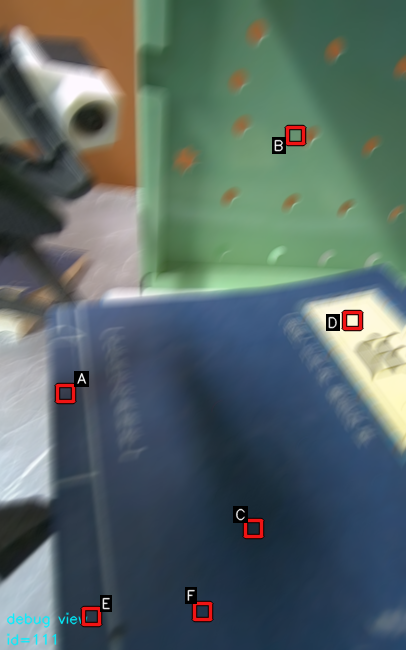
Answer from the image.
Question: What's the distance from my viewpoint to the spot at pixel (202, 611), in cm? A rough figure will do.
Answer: About 7 cm from the camera.

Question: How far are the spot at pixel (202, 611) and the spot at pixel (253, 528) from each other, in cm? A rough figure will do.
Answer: Somewhere around 2 cm.

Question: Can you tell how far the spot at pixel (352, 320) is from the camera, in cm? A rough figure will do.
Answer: About 14 cm from the camera.

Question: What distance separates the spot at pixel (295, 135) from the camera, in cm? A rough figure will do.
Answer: Roughly 17 cm.

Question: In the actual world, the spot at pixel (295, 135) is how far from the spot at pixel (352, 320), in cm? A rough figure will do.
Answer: 9 cm

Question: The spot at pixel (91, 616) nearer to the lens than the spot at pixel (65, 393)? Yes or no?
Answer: Yes.

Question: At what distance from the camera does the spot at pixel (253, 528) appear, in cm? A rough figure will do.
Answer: Around 8 cm.

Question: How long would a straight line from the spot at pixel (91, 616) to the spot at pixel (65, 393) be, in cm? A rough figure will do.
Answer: 6 cm or so.

